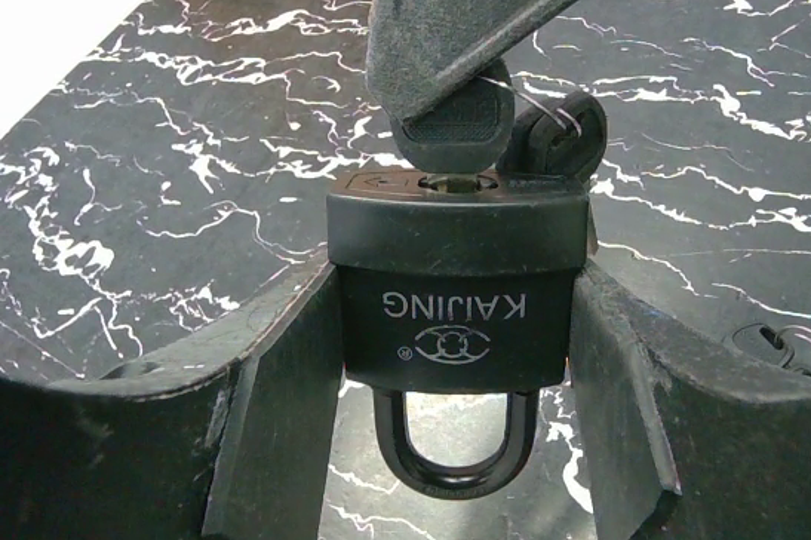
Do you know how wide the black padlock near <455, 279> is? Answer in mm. Roughly 50 millimeters.
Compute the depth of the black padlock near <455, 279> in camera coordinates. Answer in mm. Roughly 122 millimeters.
